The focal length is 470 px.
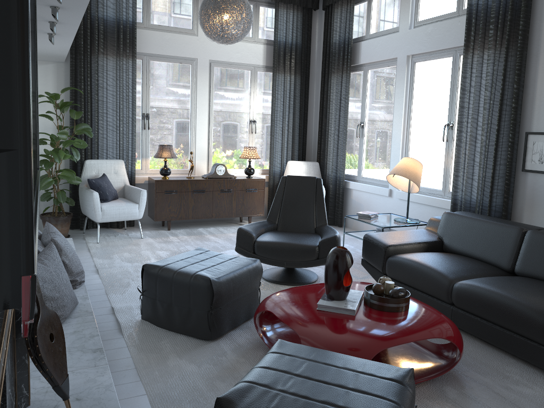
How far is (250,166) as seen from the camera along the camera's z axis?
601 centimetres

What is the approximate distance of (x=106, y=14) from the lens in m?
5.29

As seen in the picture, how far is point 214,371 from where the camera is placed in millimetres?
2371

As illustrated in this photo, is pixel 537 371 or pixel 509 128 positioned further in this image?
pixel 509 128

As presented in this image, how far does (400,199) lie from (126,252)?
296 cm

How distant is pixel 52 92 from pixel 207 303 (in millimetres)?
3731

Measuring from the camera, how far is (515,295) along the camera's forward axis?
2597 millimetres

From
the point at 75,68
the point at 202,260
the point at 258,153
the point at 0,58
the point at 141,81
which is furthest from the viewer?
the point at 258,153

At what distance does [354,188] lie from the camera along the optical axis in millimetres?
5961

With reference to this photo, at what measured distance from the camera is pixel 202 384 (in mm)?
2247

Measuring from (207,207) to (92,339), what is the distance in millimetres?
3398

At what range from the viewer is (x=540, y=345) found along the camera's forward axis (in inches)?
95.9

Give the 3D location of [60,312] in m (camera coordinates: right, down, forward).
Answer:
(-1.11, 0.67, 2.48)

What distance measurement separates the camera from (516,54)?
3888 millimetres

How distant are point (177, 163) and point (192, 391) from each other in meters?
4.08

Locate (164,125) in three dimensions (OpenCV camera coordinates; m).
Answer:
(-1.34, -0.75, 5.86)

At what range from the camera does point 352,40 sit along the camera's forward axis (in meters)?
5.85

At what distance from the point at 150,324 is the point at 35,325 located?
1.34m

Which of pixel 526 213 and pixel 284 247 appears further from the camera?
pixel 526 213

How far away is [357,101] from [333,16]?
1196 mm

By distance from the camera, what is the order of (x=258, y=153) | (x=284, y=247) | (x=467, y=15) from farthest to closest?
(x=258, y=153) > (x=467, y=15) > (x=284, y=247)

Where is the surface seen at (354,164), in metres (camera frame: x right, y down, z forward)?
(1.07, -0.26, 6.11)

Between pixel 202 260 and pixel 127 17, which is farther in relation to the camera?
pixel 127 17
